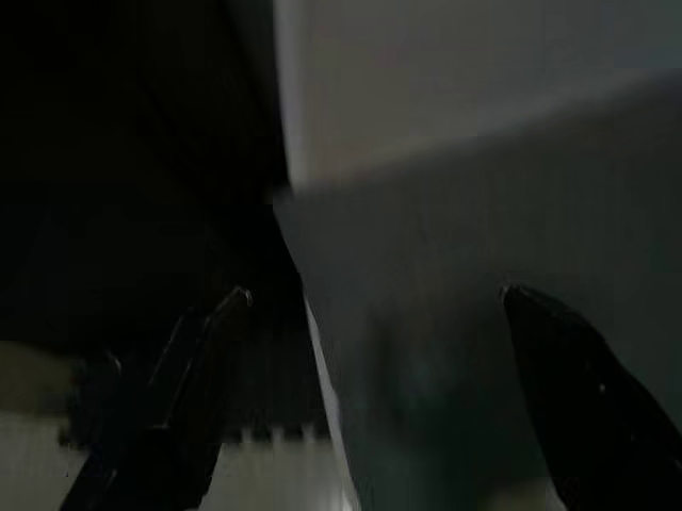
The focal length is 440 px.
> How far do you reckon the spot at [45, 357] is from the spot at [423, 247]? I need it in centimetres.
roughly 80.3 centimetres
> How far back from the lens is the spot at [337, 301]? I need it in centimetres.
roughly 33.1 centimetres
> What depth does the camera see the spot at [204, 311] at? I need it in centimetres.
roughly 8.9 centimetres
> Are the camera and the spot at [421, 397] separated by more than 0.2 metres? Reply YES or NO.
YES
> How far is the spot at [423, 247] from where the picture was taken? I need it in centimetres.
roughly 32.9 centimetres
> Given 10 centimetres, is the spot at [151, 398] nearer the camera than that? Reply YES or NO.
YES
